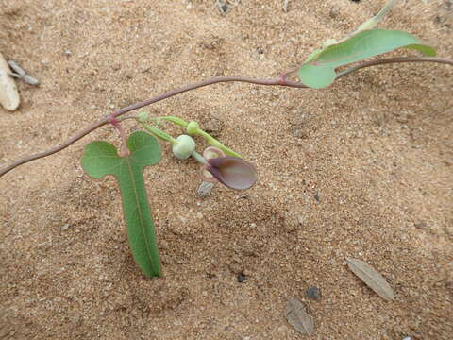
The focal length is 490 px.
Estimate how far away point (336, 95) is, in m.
0.194
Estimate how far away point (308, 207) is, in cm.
17.7
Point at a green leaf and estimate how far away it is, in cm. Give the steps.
Location: (131, 192)
Opposite edges: (109, 143), (154, 275)
Size in pixels = sqrt((154 - 109)^2 + (275 - 143)^2) = 139 px
Actual size: about 4.5 cm
Depth = focal length * actual size / size in pixels = 490 * 4.5 / 139 = 15.9 cm
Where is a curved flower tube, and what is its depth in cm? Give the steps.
Location: (227, 170)
Opposite edges: (203, 155), (256, 181)
Size in pixels = sqrt((256 - 203)^2 + (181 - 155)^2) = 59 px
Actual size: about 1.9 cm
Depth = focal length * actual size / size in pixels = 490 * 1.9 / 59 = 15.8 cm
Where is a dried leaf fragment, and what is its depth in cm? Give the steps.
Location: (371, 278)
Opposite edges: (346, 257), (394, 298)
Size in pixels = sqrt((394 - 346)^2 + (298 - 257)^2) = 63 px
Actual size: about 2.1 cm
Depth = focal length * actual size / size in pixels = 490 * 2.1 / 63 = 16.3 cm
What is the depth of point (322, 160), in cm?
18.4
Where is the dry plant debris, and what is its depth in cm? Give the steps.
Location: (299, 316)
Opposite edges: (289, 300), (310, 334)
Size in pixels = sqrt((310 - 289)^2 + (334 - 300)^2) = 40 px
Actual size: about 1.3 cm
Depth = focal length * actual size / size in pixels = 490 * 1.3 / 40 = 15.9 cm
